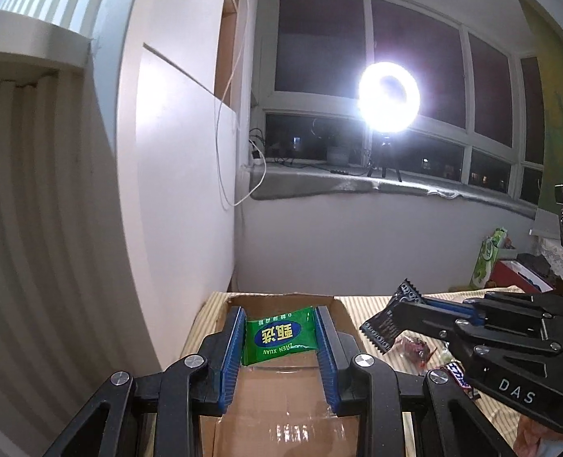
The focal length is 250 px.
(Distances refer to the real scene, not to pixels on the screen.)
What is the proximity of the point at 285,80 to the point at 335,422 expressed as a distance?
1.639 metres

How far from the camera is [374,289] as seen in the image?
3.117 feet

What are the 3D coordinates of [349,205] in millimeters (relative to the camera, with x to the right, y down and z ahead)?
(233, -81, 843)

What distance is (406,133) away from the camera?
4.884 feet

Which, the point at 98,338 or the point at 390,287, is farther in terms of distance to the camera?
the point at 390,287

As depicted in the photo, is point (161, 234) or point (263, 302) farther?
point (263, 302)

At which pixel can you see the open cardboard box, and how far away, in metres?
[280,418], 0.214 metres

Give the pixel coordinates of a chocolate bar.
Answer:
(460, 379)

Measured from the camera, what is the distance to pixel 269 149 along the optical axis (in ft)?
5.040

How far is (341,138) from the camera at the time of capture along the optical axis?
1.501m

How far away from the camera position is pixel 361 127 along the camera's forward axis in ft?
4.842

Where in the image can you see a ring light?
[389,97]

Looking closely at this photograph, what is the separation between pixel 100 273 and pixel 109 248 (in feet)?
0.110

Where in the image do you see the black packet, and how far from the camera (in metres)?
(386,324), 0.148 metres

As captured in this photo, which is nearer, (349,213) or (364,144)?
(349,213)

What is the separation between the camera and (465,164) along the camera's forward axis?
152.3cm

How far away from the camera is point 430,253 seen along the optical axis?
90.5 cm

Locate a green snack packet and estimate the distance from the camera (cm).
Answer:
[280,336], 11.0 cm

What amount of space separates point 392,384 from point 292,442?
0.206m

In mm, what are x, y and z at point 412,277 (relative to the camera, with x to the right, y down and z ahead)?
(549, 195, 938)

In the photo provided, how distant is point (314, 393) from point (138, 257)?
246 mm

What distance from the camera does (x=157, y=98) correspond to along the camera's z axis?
220 mm
